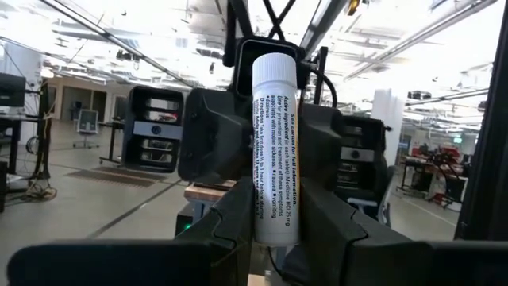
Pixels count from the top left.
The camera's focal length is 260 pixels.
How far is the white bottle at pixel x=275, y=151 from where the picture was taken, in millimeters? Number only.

98

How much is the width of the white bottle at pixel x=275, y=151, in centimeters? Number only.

1.7

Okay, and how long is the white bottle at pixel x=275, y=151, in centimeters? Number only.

7.5

